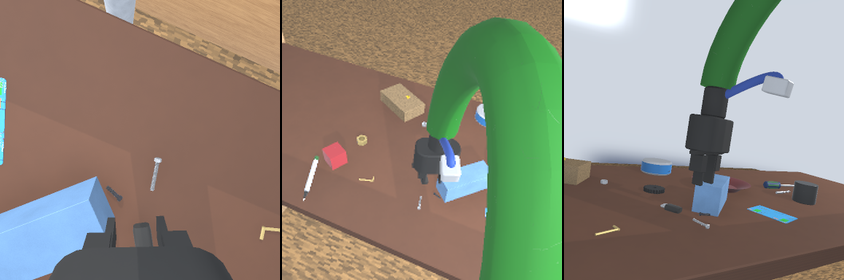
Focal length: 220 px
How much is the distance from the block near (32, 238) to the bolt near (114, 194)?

0.081 metres

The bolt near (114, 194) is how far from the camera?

0.222 metres

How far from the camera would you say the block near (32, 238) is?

0.174 metres

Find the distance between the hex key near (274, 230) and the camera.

0.244 metres

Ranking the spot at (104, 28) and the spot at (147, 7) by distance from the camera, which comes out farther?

the spot at (147, 7)

